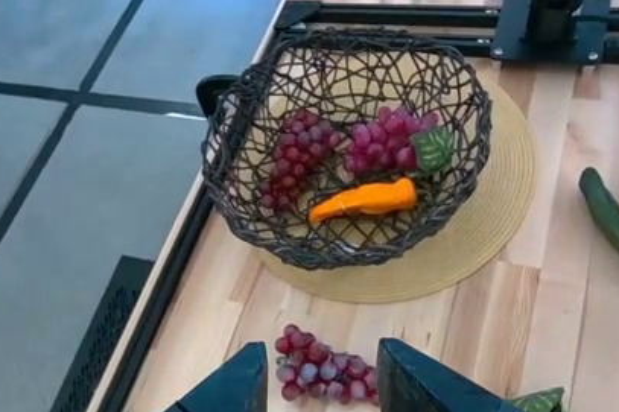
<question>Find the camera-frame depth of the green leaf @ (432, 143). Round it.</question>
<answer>approximately 56 centimetres</answer>
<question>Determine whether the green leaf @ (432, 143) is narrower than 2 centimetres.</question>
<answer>no</answer>
